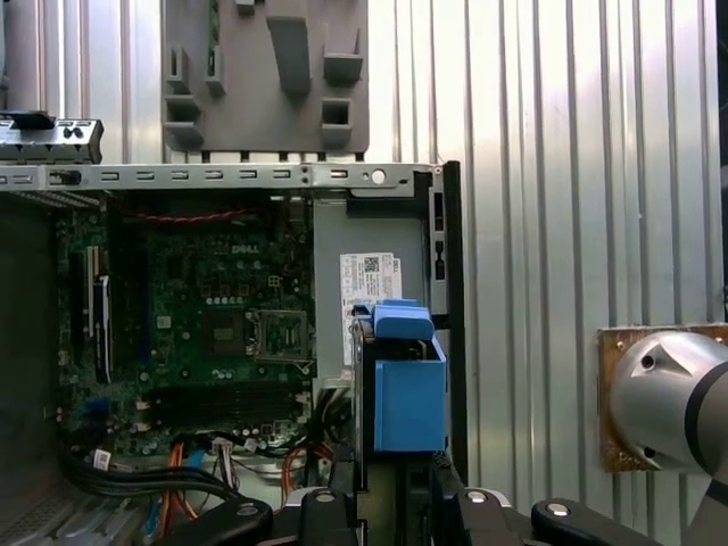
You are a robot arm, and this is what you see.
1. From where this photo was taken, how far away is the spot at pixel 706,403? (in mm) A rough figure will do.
390 mm
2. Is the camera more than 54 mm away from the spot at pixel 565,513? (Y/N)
Y
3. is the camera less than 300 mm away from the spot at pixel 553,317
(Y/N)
N
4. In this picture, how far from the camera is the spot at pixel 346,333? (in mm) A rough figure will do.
313 mm
